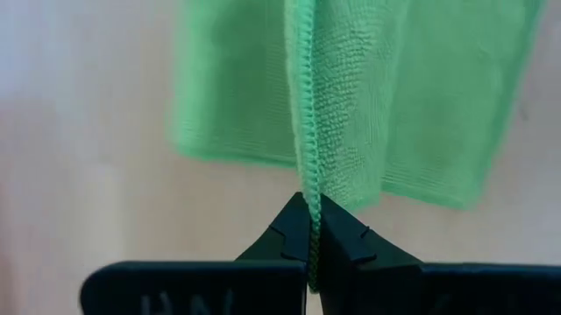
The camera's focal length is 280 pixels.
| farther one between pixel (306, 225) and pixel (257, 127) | Pixel (257, 127) |
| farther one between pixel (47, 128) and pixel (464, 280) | Pixel (47, 128) |
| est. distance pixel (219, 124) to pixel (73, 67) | 10 centimeters |
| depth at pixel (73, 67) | 17 centimeters |
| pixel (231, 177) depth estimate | 17 centimeters |
